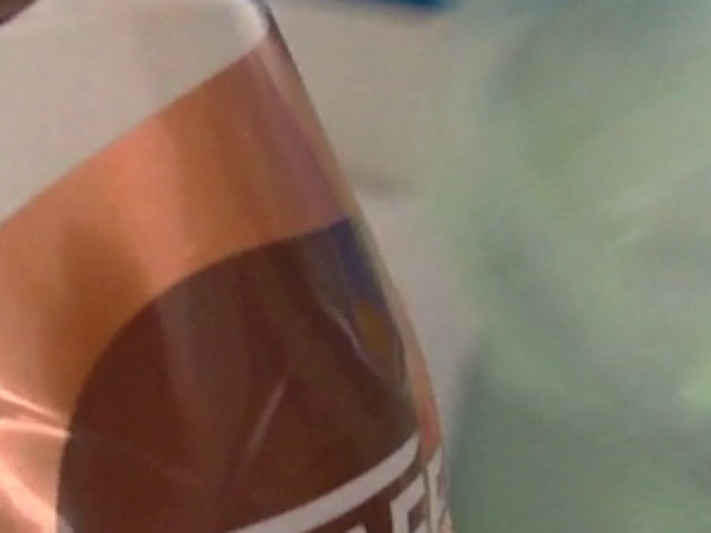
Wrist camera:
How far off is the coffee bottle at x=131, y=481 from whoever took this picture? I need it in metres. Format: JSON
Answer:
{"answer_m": 0.062}
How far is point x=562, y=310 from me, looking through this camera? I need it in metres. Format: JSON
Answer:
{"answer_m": 0.266}
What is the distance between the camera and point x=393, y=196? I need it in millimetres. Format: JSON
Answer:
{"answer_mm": 677}
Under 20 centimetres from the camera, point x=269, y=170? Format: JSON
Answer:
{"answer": true}
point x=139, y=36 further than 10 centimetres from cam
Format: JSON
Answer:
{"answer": false}
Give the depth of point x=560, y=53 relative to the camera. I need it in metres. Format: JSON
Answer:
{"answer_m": 0.351}
